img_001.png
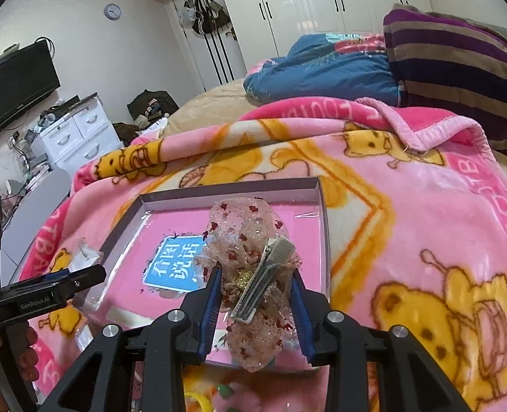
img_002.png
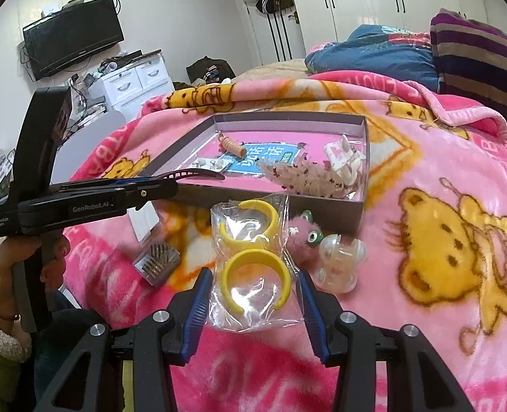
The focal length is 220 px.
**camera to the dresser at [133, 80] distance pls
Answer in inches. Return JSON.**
{"estimate_in": 46.6}

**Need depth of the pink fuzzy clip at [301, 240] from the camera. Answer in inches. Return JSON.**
{"estimate_in": 6.8}

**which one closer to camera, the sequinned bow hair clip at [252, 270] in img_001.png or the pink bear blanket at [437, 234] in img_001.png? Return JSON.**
{"estimate": "sequinned bow hair clip"}

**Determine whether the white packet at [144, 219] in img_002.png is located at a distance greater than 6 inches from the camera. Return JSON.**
{"estimate": true}

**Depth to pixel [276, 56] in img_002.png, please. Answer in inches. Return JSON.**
{"estimate_in": 110.4}

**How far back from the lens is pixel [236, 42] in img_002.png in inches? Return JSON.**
{"estimate_in": 100.5}

